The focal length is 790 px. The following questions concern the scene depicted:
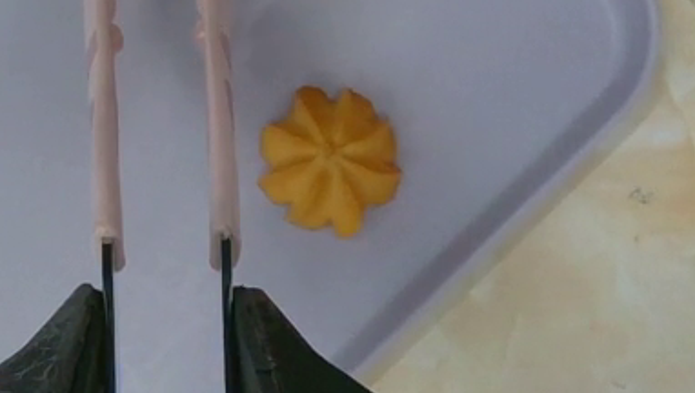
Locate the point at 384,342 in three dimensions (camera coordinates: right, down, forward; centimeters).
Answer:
(1.0, 4.5, 24.9)

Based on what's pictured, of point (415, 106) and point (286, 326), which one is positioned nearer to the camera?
point (286, 326)

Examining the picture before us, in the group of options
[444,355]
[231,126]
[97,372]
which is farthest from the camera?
[444,355]

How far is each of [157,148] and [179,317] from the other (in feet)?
0.179

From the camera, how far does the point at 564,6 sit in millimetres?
249

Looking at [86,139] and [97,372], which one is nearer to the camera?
[97,372]

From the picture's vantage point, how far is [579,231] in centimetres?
25.3

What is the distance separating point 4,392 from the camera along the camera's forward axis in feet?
0.287

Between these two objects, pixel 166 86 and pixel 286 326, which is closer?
pixel 286 326

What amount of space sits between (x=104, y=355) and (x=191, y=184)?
0.403 ft

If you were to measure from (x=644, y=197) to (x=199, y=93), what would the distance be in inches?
5.41

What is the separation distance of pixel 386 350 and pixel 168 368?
6.9cm

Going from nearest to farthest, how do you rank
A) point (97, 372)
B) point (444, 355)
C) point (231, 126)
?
point (97, 372)
point (231, 126)
point (444, 355)

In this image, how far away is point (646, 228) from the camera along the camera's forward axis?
253 millimetres

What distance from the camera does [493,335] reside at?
252 millimetres

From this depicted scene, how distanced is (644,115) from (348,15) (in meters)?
0.093

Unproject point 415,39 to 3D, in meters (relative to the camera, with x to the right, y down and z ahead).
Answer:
(0.019, -0.048, 0.247)

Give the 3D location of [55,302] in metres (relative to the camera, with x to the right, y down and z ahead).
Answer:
(-0.095, 0.035, 0.245)

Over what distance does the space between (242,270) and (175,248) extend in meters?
0.023

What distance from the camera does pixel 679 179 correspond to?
0.833ft

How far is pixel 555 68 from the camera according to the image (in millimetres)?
249

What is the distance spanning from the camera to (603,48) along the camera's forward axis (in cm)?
24.9

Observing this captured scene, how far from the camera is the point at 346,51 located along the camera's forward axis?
0.246m
